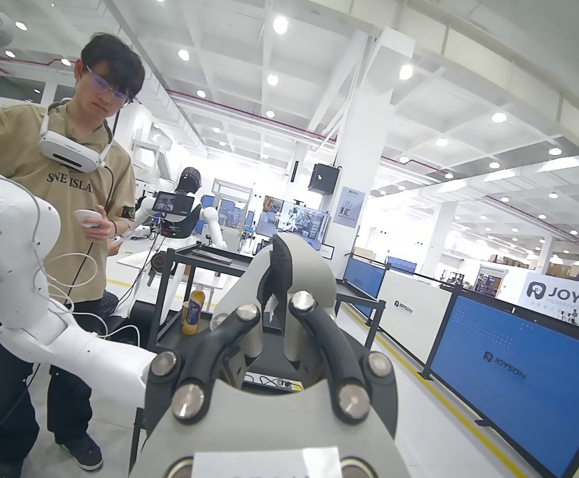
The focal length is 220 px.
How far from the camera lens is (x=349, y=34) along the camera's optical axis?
11.802ft

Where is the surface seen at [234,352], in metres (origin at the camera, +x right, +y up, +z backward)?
(-0.020, -0.040, -0.076)

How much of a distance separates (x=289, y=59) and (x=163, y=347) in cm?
536.3

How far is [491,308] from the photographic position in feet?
6.687

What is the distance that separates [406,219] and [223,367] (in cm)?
691.5

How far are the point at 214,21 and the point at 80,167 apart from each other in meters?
4.845

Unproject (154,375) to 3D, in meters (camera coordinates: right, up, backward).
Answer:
(-0.041, -0.042, -0.063)

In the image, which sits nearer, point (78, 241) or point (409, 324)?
point (78, 241)

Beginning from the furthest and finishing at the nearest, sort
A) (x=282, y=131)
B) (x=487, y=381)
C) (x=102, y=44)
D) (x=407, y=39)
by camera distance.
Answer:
(x=282, y=131) > (x=407, y=39) > (x=487, y=381) > (x=102, y=44)

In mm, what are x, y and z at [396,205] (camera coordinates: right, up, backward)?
(2936, 843, -6182)

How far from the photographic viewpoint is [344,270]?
3647 mm

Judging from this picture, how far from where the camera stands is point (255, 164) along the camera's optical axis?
626.0cm

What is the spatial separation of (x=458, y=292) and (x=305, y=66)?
4.791 metres

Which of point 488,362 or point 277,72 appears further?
point 277,72

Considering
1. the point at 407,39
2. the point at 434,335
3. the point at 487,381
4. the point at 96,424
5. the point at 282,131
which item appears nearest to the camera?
the point at 96,424

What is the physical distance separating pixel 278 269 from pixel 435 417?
8.827 feet

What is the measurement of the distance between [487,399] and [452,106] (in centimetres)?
515.3

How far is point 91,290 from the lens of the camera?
707mm

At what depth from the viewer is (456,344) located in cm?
223.0

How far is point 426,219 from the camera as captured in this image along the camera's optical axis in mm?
6170

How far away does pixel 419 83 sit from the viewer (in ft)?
13.360

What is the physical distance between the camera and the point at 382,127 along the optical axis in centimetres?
377.3

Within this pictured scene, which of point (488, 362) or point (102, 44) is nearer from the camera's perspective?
point (102, 44)
